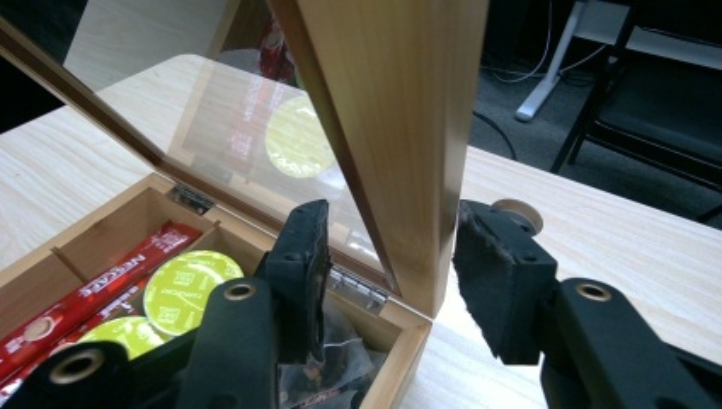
> which is deeper the spot at (x=515, y=152) or the spot at (x=460, y=319)
Reply in plain English.
Of the spot at (x=515, y=152) and the spot at (x=460, y=319), the one farther from the camera is the spot at (x=515, y=152).
> Along the viewing direction, how far away is the spot at (x=649, y=264)? I need it in cm. Roughly is fine. Reply in plain English.
From the lens, the spot at (x=649, y=264) is about 32cm away.
> Depth comparison between the spot at (x=358, y=382) and the spot at (x=646, y=28): which is farther? Reply in plain English.
Between the spot at (x=358, y=382) and the spot at (x=646, y=28), the one lying at greater depth is the spot at (x=646, y=28).
> Work out how far the spot at (x=520, y=144) is from the camera's viewpoint. I need it in cm. Roughly is fine. Reply in plain English.
The spot at (x=520, y=144) appears at a camera distance of 148cm.
> What's the camera depth reading for the spot at (x=666, y=132)? I need it in cm. Roughly is fine. Reply in plain English.
The depth of the spot at (x=666, y=132) is 81cm.
> Distance, the spot at (x=520, y=144) to the spot at (x=666, y=132)? I need it in cm. Roughly is fine. Reply in plain English.
Measured in 3D, the distance from the spot at (x=520, y=144) to the spot at (x=666, y=132) is 68cm.
